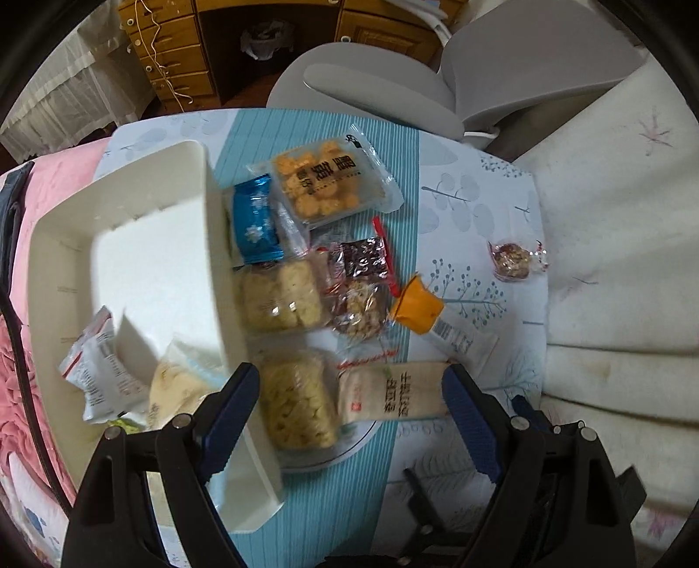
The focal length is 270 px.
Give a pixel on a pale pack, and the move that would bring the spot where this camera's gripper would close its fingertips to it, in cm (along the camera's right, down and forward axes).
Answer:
(184, 385), offset (-12.4, 3.3, 3.8)

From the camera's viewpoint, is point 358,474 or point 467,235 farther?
point 467,235

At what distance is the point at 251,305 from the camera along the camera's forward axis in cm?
21.5

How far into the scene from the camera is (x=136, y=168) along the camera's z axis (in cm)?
15.7

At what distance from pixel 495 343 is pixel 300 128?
330mm

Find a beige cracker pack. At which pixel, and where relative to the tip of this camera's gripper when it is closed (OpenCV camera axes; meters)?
(393, 393), offset (0.043, 0.057, 0.108)

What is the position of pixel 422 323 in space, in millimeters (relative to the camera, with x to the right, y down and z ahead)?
(70, 26, 246)

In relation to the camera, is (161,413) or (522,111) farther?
(522,111)

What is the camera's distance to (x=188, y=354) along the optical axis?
199 mm

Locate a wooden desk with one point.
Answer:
(175,53)

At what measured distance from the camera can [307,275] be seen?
8.70 inches

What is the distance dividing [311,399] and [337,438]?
0.156 ft

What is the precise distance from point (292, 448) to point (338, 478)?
0.072m

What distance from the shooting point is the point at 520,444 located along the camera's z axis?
61 mm

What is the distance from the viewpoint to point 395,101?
0.273 m

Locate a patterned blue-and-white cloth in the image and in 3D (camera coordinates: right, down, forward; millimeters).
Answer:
[459,184], at (137, -137, 289)

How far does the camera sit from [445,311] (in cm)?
25.0

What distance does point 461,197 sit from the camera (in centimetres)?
28.8

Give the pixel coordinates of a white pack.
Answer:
[96,376]

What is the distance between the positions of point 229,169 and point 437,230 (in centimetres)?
23.8

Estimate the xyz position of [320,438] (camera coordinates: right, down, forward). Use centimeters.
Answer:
(-2.4, 12.6, 21.3)

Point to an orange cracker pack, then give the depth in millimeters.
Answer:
[328, 184], 221 millimeters

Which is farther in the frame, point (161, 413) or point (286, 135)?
point (286, 135)
